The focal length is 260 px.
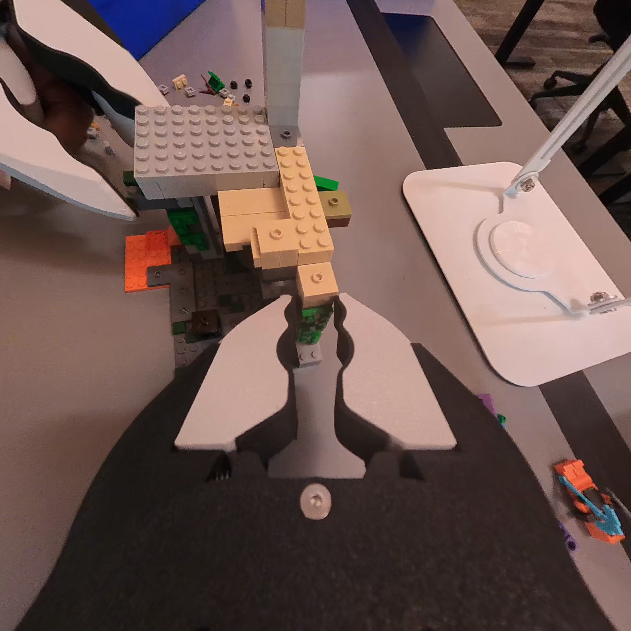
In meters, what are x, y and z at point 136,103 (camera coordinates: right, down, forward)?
(-0.095, -0.112, 0.140)

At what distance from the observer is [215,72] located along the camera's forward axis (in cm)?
30.2

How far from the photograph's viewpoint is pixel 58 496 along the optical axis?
0.487ft

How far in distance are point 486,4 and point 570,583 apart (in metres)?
3.579

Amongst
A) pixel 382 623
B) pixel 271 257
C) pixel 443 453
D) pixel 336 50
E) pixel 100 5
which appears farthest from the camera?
pixel 336 50

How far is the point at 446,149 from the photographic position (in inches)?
11.94

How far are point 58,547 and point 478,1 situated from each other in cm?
363.5

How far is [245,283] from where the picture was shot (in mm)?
204

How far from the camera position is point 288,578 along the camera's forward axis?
0.041m

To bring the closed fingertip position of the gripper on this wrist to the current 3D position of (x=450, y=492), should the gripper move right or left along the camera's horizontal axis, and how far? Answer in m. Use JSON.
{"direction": "right", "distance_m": 0.027}

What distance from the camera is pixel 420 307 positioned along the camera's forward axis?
0.731 feet

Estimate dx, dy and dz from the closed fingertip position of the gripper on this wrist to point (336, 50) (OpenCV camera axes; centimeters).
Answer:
(2.8, -34.0, 20.4)

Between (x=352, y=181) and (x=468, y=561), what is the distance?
0.284m

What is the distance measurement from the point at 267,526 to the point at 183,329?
0.165m

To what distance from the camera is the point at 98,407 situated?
16.7 centimetres

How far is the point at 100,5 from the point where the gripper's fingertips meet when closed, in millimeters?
342

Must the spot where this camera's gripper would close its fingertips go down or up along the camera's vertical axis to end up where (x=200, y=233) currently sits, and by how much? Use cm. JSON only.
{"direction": "up", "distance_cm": 4.6}

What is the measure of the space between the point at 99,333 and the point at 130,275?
1.80 inches

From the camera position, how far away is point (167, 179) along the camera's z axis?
121 millimetres

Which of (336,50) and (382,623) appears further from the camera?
(336,50)

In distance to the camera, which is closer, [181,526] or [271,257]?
[181,526]

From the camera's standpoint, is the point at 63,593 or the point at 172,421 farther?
the point at 172,421

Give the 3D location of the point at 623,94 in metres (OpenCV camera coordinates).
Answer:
(2.117, -1.522, 1.821)

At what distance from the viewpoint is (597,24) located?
2280 mm

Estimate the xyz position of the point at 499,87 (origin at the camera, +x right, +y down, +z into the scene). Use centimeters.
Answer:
(25.4, -31.4, 36.6)

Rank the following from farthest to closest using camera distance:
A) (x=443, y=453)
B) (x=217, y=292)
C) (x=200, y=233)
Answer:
(x=217, y=292) > (x=200, y=233) > (x=443, y=453)

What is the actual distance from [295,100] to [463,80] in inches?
14.91
